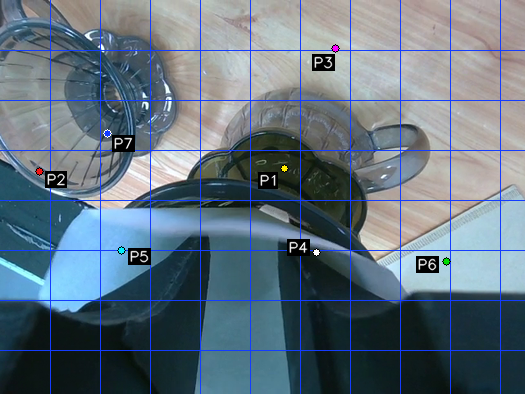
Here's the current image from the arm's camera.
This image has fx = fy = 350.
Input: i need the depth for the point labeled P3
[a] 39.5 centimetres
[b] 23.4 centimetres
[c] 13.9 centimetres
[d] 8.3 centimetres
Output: [b]
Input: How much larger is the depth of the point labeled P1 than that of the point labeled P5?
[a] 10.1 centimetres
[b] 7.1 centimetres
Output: [b]
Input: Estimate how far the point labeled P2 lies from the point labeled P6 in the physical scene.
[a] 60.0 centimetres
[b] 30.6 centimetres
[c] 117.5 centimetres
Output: [b]
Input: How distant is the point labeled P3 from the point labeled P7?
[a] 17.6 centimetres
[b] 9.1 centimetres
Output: [a]
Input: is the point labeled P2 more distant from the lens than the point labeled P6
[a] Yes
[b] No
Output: [b]
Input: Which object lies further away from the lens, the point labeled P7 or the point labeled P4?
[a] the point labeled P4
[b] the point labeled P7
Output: [b]
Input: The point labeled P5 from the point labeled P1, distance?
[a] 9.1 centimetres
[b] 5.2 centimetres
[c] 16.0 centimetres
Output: [a]
